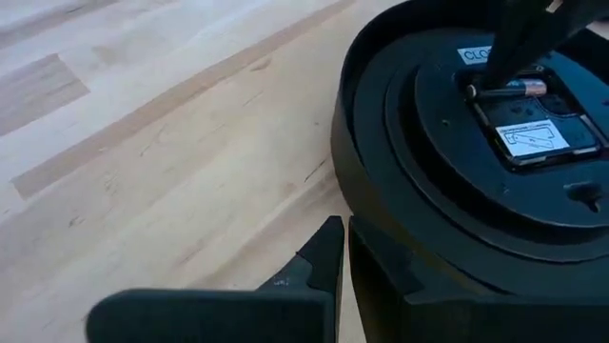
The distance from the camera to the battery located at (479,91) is 17.5 cm.
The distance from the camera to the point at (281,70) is 21.6 cm.
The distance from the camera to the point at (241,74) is 21.0 cm.
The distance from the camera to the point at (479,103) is 17.6 cm.
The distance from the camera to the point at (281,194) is 17.3 cm.
